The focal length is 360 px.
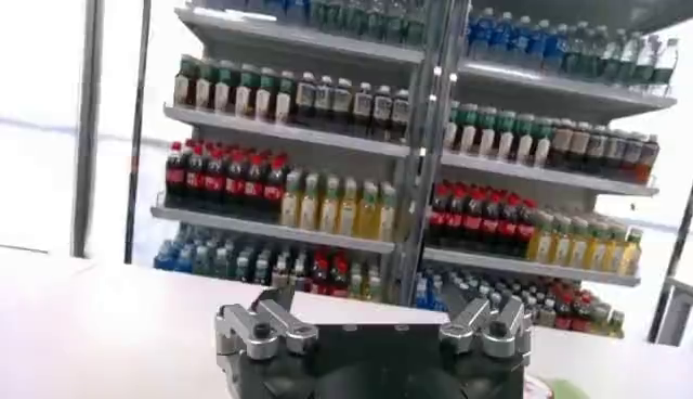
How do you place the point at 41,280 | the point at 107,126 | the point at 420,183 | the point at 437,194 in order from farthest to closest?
the point at 107,126, the point at 437,194, the point at 420,183, the point at 41,280

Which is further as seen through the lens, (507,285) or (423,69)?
(507,285)

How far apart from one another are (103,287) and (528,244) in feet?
4.543

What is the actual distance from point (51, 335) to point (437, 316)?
1.743 ft

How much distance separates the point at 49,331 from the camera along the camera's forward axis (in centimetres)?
40.2

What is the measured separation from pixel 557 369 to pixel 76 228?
7.253ft

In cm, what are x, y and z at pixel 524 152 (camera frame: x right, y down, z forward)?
(67.4, -19.8, 135.4)

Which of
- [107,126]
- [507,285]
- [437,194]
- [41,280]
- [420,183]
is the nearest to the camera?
[41,280]

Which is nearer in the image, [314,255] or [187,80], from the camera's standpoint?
[187,80]

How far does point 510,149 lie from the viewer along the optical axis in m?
1.380

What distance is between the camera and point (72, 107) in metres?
1.831

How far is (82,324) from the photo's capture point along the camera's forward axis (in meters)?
0.423

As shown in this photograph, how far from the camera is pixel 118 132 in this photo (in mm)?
1862

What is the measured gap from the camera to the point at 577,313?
4.605 ft

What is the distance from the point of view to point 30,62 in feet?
5.825

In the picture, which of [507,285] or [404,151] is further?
[507,285]

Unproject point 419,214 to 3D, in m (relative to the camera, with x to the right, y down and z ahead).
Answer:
(0.247, 0.033, 1.226)

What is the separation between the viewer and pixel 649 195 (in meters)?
1.395

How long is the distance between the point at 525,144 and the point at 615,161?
0.375 m

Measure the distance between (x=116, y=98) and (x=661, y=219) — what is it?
10.116ft

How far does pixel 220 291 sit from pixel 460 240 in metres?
1.035

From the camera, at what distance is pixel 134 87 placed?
6.012 feet

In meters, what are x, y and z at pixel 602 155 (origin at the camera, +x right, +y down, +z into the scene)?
(0.989, -0.189, 1.374)
